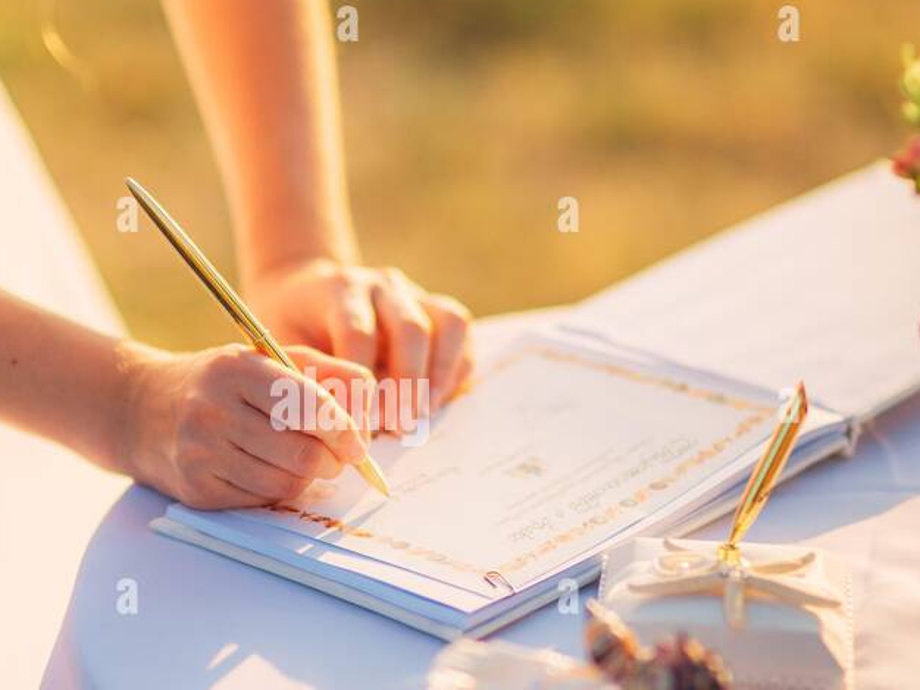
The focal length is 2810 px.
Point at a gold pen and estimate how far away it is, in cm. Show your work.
Pixel: (240, 313)
Edges: (125, 179), (388, 492)
Apparent size = sqrt((388 - 125)^2 + (492 - 179)^2) = 409 px
Real size ≈ 14.5 cm
Depth = focal length * real size / apparent size = 2810 * 14.5 / 409 = 99.6 cm
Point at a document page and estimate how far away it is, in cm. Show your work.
Pixel: (538, 466)
Edges: (224, 518), (775, 397)
Apparent size = sqrt((775 - 224)^2 + (518 - 397)^2) = 564 px
Real size ≈ 20.5 cm
Depth = focal length * real size / apparent size = 2810 * 20.5 / 564 = 102.1 cm
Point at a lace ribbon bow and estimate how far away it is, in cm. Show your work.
Pixel: (738, 580)
Edges: (637, 574), (832, 585)
Apparent size = sqrt((832 - 637)^2 + (585 - 574)^2) = 195 px
Real size ≈ 6.3 cm
Depth = focal length * real size / apparent size = 2810 * 6.3 / 195 = 90.8 cm
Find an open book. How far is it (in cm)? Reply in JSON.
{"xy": [619, 420], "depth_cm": 105.4}
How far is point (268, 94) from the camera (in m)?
1.177
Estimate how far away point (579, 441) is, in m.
1.043
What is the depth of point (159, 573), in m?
0.973
